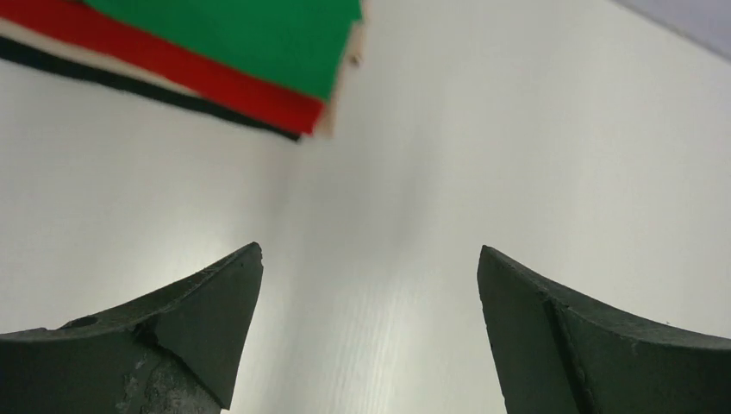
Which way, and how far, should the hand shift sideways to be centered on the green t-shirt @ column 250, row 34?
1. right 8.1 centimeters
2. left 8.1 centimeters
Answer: 2
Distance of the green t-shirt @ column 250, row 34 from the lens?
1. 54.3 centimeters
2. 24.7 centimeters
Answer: 2
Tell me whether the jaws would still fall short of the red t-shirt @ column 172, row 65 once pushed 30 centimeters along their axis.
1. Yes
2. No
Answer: 2
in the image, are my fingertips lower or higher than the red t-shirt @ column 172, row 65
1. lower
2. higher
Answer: 1
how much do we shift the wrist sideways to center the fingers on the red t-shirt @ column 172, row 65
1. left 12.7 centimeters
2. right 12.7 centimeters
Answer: 1
